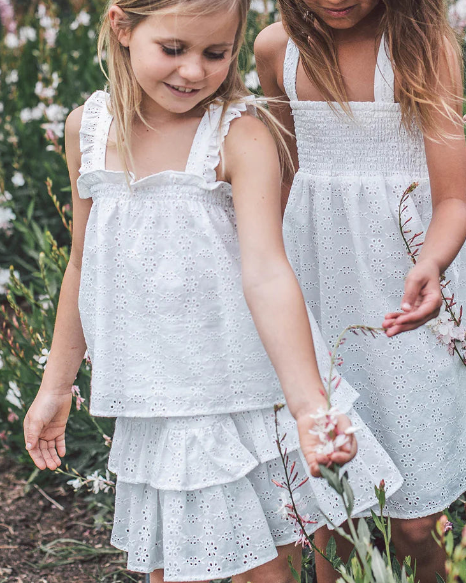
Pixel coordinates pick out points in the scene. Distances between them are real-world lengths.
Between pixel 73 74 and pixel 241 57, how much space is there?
7.45ft

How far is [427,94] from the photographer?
1.69 m

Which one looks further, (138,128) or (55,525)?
(55,525)

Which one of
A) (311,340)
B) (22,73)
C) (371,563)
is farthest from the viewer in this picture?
(22,73)

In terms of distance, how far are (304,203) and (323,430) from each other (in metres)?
0.81

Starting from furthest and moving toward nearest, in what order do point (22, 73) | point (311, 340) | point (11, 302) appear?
point (22, 73) → point (11, 302) → point (311, 340)

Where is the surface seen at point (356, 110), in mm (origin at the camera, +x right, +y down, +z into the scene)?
(263, -387, 1810)

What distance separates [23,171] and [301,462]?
280 cm

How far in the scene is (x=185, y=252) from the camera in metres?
1.59

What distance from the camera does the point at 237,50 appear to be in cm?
158

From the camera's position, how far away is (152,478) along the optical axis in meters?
1.63

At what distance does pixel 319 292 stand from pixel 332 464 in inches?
30.4

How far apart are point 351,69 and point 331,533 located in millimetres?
1023

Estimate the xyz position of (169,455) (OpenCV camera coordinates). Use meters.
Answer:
(-0.12, 0.31, 1.62)

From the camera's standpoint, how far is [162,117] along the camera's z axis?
165 cm

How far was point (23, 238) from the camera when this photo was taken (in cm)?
404

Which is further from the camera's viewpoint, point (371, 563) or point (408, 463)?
point (408, 463)

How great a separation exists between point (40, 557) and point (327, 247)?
1442 millimetres

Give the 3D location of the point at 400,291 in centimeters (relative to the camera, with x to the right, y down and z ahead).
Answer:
(36, 0, 183)

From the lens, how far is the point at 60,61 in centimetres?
450

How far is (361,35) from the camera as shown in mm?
1782

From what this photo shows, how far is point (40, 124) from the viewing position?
167 inches
